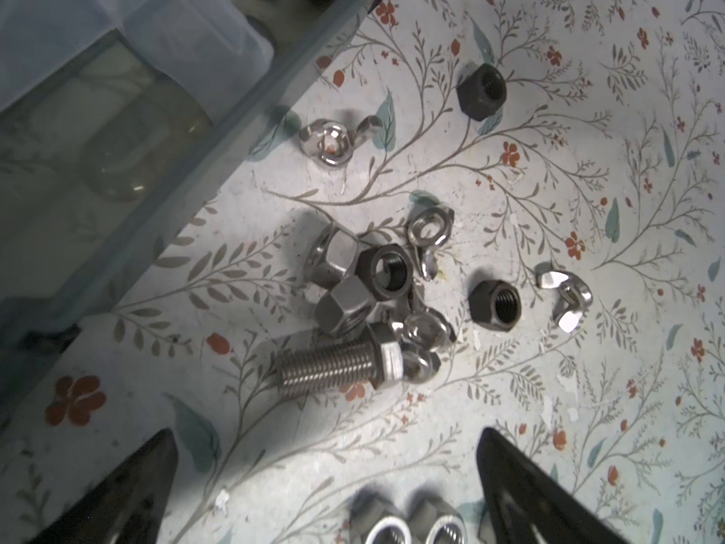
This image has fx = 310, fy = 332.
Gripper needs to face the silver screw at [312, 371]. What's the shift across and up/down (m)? Left 0.005 metres, then up 0.003 metres
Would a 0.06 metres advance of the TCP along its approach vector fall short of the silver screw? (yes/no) No
